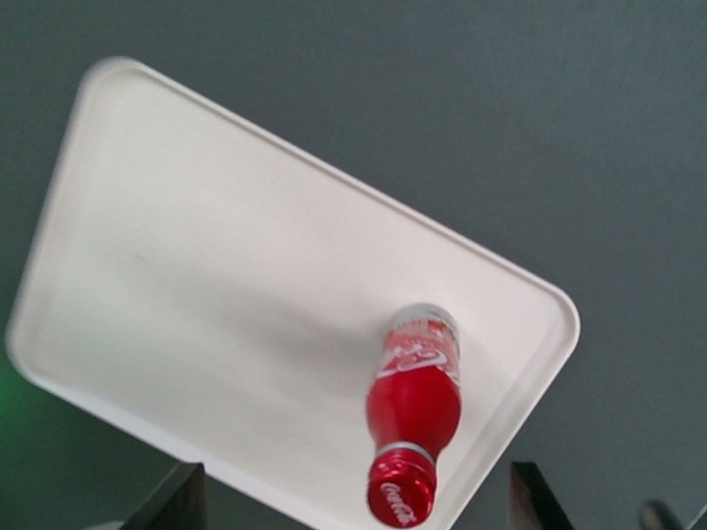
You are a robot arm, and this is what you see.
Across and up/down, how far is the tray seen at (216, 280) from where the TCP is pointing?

4.4 inches to the left, 1.4 inches up.

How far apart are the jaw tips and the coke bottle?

3.5 inches.

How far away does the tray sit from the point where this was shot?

14.6 inches.

